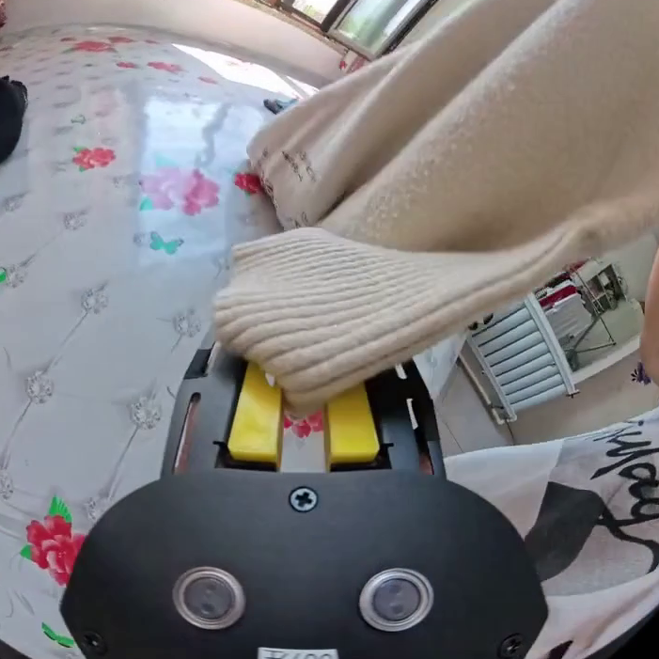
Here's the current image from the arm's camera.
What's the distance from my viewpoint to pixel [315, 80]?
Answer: 144.8 centimetres.
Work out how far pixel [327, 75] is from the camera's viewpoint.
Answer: 149.5 centimetres.
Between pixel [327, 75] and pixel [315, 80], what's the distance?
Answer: 16.6 centimetres.
